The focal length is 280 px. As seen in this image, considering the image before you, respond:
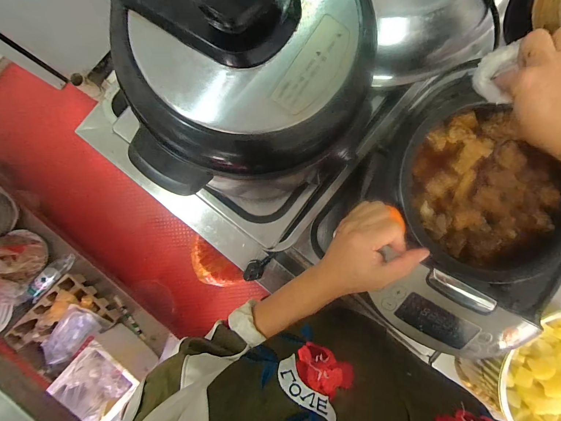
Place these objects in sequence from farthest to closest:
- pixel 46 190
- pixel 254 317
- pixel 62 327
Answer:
pixel 46 190
pixel 62 327
pixel 254 317

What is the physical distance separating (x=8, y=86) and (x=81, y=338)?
0.947 meters

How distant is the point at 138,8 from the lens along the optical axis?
0.232 metres

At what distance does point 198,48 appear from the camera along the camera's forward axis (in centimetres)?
22.7

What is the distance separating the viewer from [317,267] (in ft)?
1.115

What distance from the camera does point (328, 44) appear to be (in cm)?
24.0

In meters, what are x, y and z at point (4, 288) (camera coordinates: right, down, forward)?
(-0.946, 0.267, 0.964)

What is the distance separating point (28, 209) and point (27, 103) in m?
0.437

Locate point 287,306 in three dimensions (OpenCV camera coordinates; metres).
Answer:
(0.009, 0.116, 0.339)

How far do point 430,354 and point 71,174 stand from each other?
143.5 cm

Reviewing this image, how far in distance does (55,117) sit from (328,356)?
1.532 metres

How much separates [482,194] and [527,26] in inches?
7.36

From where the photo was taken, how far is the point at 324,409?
22.7cm

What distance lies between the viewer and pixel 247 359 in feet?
0.799

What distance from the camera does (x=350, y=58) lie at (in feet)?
0.808

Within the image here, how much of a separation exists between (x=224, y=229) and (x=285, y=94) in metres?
0.306

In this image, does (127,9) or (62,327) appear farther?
(62,327)

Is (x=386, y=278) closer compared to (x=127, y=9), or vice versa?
(x=127, y=9)

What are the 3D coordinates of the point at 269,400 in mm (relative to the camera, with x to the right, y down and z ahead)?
(-8, 152, 225)

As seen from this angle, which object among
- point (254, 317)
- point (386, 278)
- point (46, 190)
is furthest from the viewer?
point (46, 190)

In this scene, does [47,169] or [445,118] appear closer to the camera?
[445,118]

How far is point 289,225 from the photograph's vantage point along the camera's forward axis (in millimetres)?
461

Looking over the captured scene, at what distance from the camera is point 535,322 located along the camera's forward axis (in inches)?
13.24
